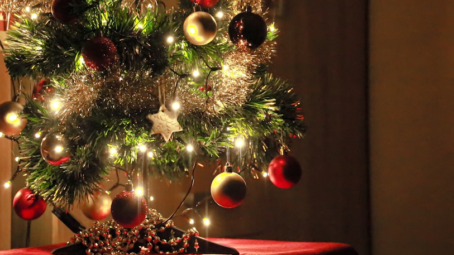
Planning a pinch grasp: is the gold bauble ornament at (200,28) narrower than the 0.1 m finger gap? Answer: Yes
